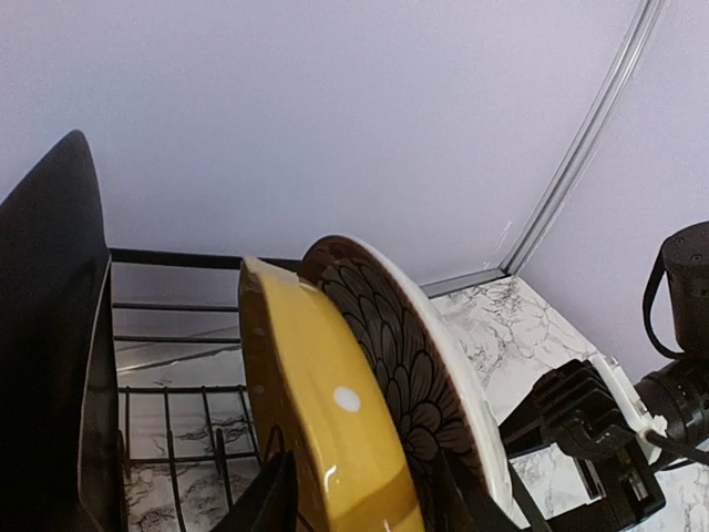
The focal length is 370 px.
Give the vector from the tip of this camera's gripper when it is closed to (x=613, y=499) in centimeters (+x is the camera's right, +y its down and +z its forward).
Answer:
(12.4, 5.8, 4.0)

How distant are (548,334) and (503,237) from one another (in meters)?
0.188

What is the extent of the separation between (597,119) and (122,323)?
743mm

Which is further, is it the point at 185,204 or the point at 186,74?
the point at 185,204

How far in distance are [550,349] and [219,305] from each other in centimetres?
45.7

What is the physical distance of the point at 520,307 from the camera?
0.575m

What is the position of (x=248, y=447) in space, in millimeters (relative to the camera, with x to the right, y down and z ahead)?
(-82, 126, 245)

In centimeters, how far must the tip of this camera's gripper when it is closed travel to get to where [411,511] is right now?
2.1

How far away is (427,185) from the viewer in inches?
15.60

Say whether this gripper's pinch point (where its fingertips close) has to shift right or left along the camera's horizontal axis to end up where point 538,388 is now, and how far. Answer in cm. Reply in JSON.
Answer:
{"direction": "right", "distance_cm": 6.9}

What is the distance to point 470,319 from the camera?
0.491 metres

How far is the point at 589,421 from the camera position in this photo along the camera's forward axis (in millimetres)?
109

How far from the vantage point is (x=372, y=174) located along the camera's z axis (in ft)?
1.106

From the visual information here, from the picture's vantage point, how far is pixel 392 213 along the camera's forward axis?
1.283 feet

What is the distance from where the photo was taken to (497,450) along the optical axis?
7.7cm

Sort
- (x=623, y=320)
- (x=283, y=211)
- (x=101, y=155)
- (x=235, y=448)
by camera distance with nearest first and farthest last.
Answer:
(x=101, y=155), (x=235, y=448), (x=283, y=211), (x=623, y=320)

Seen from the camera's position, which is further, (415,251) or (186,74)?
(415,251)

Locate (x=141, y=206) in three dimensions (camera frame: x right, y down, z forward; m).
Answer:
(-0.147, -0.045, 0.219)

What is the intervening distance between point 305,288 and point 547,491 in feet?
1.119

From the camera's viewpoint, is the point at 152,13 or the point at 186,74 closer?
the point at 152,13

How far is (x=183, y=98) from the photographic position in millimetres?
192

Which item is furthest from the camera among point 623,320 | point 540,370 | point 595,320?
point 595,320

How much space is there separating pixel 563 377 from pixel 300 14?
0.247m

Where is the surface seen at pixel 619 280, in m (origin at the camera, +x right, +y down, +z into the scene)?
(0.465, 0.012, 0.564)

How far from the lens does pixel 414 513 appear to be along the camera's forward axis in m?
0.075

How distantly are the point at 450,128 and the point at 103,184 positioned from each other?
12.46 inches

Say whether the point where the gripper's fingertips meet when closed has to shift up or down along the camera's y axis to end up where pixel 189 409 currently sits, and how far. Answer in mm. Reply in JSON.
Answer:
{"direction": "down", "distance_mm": 49}
